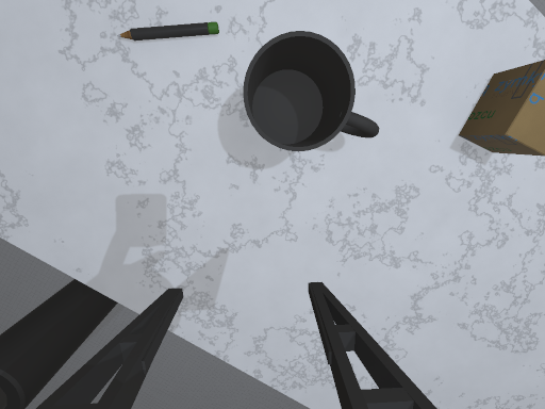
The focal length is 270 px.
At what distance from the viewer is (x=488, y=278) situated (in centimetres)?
32.3

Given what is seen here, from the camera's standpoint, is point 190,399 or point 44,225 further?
point 190,399

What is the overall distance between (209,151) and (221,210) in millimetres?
63

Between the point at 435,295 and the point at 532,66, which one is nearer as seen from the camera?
the point at 532,66

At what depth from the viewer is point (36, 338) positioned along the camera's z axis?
1.172ft

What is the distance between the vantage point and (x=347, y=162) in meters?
0.284

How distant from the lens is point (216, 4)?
0.245m

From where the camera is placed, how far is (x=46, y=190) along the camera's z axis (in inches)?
10.98

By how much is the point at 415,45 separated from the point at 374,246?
208 millimetres

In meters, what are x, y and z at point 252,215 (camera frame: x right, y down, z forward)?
(-0.021, 0.012, 0.294)

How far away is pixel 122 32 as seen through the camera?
9.74 inches

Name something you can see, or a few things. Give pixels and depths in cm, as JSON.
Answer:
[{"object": "pen", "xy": [171, 31], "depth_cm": 24.1}, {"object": "box", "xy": [511, 113], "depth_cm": 22.9}, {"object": "mug", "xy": [302, 93], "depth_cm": 26.2}]

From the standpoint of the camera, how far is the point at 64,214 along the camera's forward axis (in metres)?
0.286

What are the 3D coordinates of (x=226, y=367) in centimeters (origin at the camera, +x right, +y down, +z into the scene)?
(-20.5, 72.2, 119.2)

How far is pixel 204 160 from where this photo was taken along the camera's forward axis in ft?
0.911

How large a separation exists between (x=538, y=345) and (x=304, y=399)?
0.311 m

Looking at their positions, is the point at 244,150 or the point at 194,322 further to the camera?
the point at 194,322

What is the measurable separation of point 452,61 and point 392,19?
0.239 ft
